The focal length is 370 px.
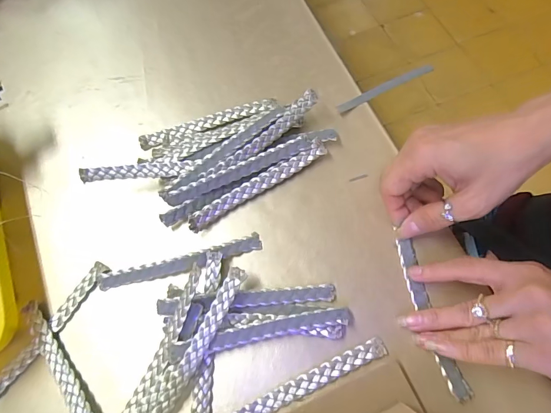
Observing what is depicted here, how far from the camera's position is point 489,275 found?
250 mm

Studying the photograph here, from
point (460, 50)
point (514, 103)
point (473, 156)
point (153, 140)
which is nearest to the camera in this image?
point (473, 156)

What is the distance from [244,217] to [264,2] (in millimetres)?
259

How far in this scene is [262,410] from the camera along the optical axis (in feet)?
0.854

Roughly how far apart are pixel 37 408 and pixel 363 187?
1.017ft

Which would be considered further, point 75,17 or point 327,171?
point 75,17

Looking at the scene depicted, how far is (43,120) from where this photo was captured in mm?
373

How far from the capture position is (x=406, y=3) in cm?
138.1

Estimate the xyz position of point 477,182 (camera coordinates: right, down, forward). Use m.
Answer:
(0.138, -0.017, 0.251)

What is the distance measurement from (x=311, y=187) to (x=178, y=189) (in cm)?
11.6

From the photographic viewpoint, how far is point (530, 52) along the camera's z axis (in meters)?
1.244

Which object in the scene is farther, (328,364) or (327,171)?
(327,171)

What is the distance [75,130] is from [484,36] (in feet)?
4.680

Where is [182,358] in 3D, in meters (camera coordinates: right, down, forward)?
(-0.067, 0.109, 0.264)

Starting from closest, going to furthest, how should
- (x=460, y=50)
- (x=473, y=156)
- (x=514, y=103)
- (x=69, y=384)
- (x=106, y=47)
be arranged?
(x=473, y=156)
(x=69, y=384)
(x=106, y=47)
(x=514, y=103)
(x=460, y=50)

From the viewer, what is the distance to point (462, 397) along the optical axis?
25.4 centimetres

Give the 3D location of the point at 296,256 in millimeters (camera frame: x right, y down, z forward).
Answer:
(17, 42, 306)

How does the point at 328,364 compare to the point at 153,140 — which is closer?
the point at 328,364

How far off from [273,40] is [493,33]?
1.279 meters

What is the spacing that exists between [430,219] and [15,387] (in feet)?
1.108

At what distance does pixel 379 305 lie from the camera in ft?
0.946

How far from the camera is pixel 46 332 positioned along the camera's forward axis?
0.939 feet

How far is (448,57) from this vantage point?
129.2 cm
